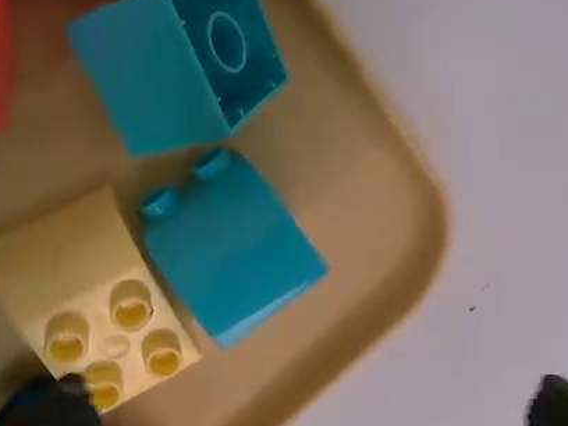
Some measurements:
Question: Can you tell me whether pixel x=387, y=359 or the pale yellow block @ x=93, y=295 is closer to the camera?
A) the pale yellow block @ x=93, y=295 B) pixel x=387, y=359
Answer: A) the pale yellow block @ x=93, y=295

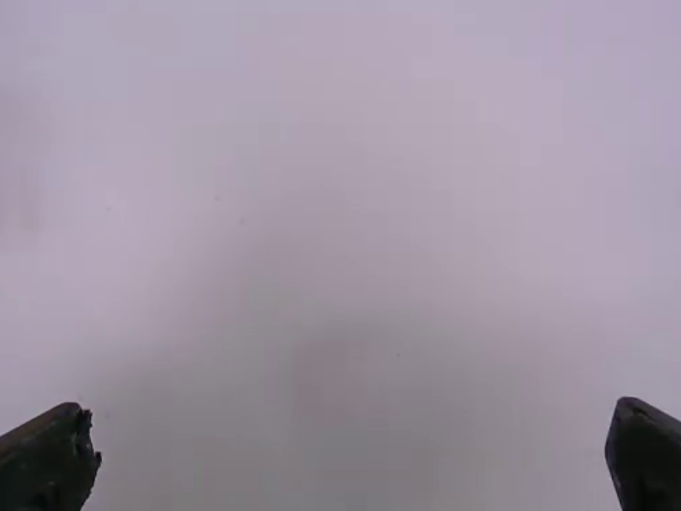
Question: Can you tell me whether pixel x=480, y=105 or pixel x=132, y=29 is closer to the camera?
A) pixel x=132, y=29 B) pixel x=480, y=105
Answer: A) pixel x=132, y=29

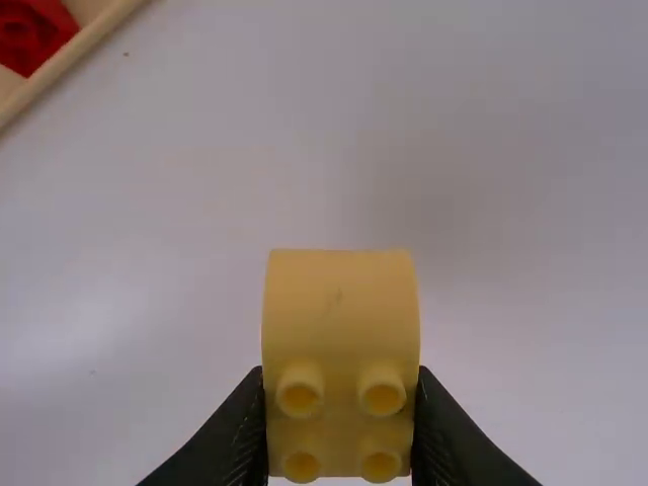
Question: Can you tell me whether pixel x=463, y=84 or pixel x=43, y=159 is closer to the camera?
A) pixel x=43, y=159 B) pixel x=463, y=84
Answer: B) pixel x=463, y=84

